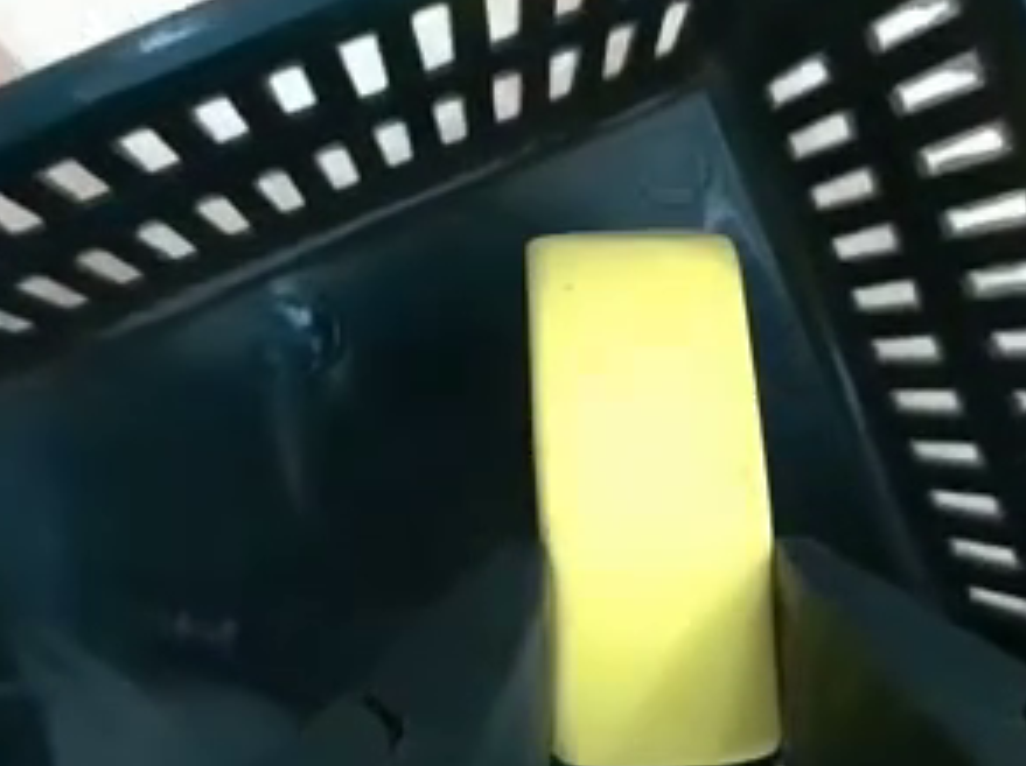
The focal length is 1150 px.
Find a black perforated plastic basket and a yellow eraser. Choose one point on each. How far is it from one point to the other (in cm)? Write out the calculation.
Black perforated plastic basket: pixel (29, 414), depth ≈ 14.3 cm
Yellow eraser: pixel (642, 376), depth ≈ 11.1 cm
Difference across the image ≈ 7.5 cm
Depth difference = 14.3 − 11.1 = 3.2 cm
Total distance = √(difference across the image² + depth difference²) = √(7.5² + 3.2²) = 8.2 cm
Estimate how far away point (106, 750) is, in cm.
14.8
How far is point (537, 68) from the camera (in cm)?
12.6
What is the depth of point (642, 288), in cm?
11.4
